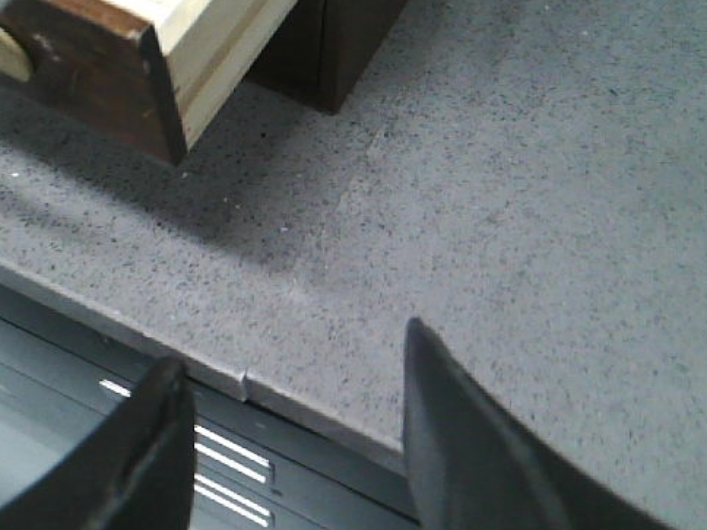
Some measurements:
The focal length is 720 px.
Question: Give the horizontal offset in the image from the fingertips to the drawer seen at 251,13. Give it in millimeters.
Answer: About 20 millimeters to the left, I think.

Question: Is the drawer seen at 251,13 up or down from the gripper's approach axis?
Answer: The gripper should go up.

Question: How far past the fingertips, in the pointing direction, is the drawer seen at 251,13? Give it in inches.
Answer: 8.1 inches more.

